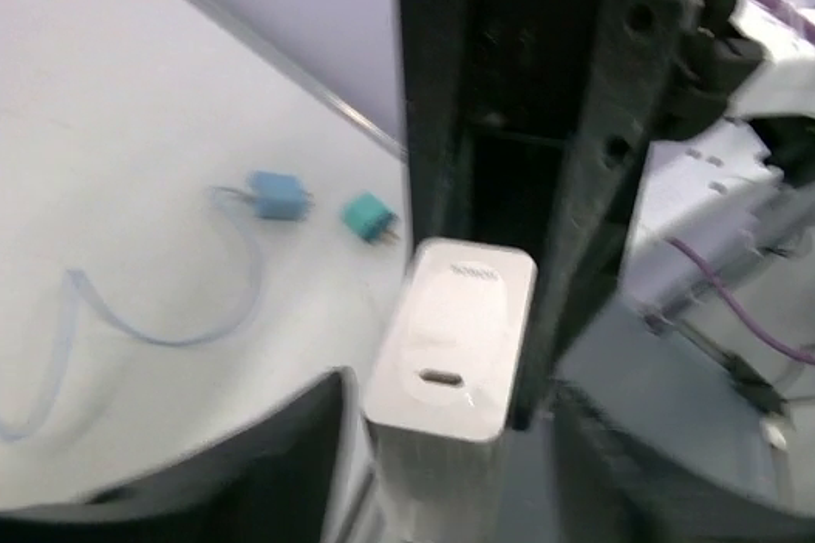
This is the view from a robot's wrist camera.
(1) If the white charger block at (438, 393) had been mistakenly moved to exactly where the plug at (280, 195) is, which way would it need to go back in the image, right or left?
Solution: right
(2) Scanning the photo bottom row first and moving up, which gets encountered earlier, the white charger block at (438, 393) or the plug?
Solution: the white charger block
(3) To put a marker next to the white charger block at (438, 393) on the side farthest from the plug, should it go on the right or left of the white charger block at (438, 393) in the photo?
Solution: right
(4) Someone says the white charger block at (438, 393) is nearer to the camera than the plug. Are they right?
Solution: yes
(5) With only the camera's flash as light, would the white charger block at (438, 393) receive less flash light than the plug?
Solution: no
